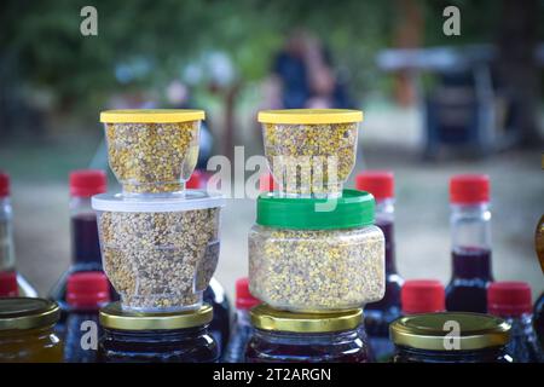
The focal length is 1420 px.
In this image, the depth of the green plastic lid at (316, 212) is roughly 99.8 cm.
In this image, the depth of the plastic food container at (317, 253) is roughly 99.5 cm.
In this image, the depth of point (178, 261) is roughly 102.4 cm.
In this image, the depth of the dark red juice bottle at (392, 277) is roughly 125.0 cm.
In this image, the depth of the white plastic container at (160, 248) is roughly 101.8 cm.
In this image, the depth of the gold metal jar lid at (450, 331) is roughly 100.9 cm.
